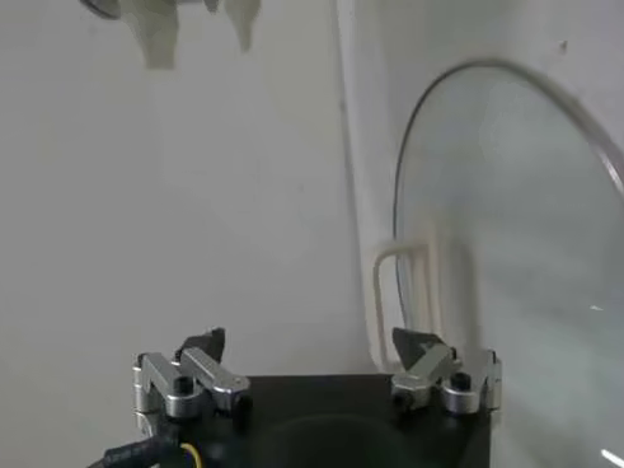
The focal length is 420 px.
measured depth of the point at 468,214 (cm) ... 27
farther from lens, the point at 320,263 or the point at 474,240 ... point at 320,263
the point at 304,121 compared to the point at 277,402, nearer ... point at 277,402
